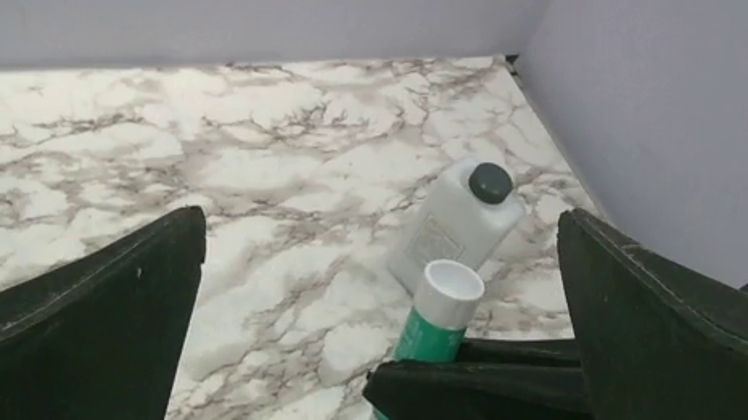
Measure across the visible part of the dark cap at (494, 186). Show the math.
Actual span ~ 3.4 cm
Edge pixels: (474, 172), (507, 195)
Span in pixels = sqrt((507 - 474)**2 + (195 - 172)**2) = 40 px
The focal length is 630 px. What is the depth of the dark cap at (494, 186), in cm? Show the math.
Distance = focal length * actual span / span in pixels = 630 * 3.4 / 40 = 53.5 cm
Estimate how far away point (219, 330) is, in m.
0.552
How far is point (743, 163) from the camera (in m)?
0.699
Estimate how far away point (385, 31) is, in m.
0.835
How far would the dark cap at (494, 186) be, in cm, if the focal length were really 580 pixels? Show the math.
Distance = focal length * actual span / span in pixels = 580 * 3.4 / 40 = 49.3 cm
